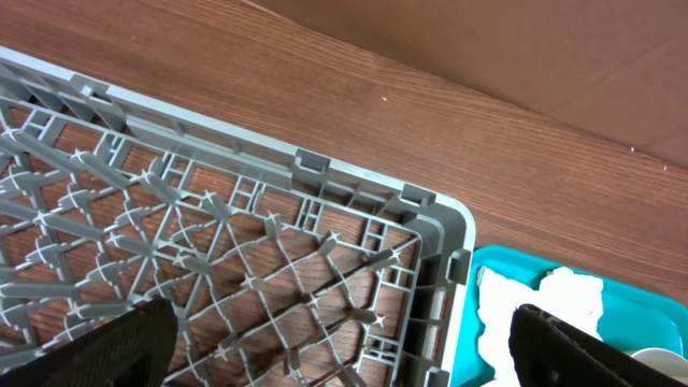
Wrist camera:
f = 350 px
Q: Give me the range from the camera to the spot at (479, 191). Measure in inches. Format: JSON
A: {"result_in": 16.7}
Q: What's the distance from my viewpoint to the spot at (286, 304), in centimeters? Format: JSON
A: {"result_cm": 34.6}
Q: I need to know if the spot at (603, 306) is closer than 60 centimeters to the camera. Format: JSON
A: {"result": true}
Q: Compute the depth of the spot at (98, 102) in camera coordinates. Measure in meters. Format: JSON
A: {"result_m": 0.270}
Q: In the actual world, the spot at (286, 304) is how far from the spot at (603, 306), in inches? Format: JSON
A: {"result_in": 14.3}
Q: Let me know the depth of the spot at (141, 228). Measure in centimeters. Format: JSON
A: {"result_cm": 33.9}
